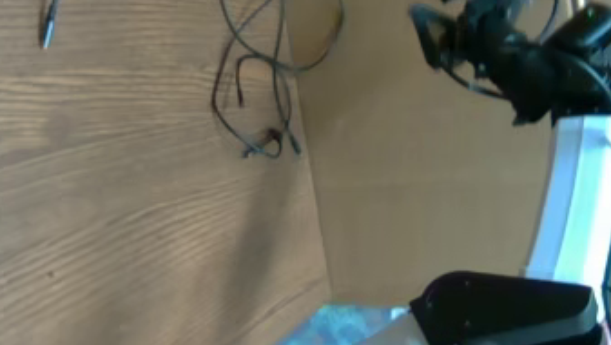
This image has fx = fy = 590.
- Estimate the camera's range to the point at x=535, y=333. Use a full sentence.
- The point at x=535, y=333 sits 0.452 m from the camera.
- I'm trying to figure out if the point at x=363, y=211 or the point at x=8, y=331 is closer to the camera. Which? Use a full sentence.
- Looking at the point at x=363, y=211 and the point at x=8, y=331, the camera sits closer to the point at x=8, y=331.
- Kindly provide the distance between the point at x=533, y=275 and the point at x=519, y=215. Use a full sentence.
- The point at x=519, y=215 lies at a distance from the point at x=533, y=275 of about 0.435 m.
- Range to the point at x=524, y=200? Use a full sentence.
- Seen from the camera, the point at x=524, y=200 lies at a depth of 0.898 m.
